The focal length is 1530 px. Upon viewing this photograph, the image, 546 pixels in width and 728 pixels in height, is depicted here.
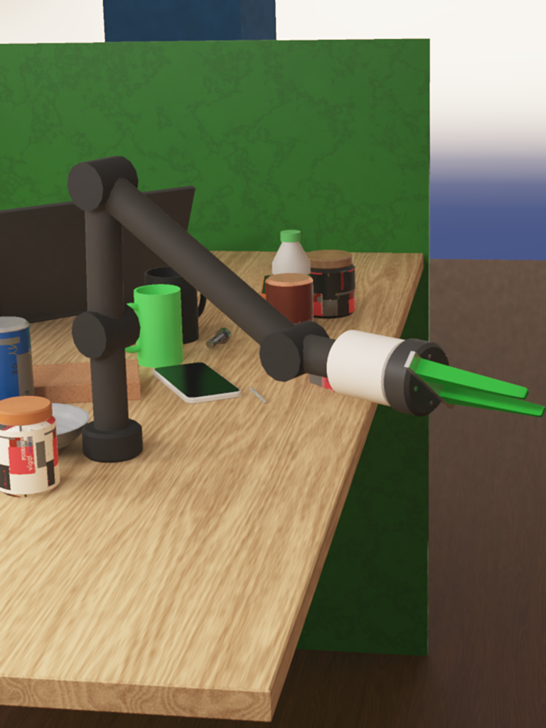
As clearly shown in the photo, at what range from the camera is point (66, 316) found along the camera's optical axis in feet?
7.97

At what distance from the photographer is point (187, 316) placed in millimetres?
2251

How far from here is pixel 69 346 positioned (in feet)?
7.42

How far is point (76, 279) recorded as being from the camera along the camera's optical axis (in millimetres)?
2395

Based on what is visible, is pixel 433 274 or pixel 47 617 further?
pixel 433 274

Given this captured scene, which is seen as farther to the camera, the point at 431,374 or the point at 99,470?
the point at 99,470

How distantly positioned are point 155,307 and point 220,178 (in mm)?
788

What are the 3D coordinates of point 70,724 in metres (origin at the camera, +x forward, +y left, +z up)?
(2.832, 0.375, -0.667)

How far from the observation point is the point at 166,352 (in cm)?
213.8

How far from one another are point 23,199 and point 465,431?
185.3 cm

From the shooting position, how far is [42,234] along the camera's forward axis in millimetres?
2306

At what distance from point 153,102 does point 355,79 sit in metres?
0.38

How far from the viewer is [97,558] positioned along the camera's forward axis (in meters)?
1.50

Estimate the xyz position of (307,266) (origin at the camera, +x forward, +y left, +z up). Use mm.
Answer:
(2271, -51, 144)

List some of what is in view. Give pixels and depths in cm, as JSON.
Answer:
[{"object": "jar", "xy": [28, 447], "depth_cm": 164.5}]

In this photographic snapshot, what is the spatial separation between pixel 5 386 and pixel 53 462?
26.5 cm

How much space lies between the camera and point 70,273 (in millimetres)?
2381

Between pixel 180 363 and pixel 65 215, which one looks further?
pixel 65 215
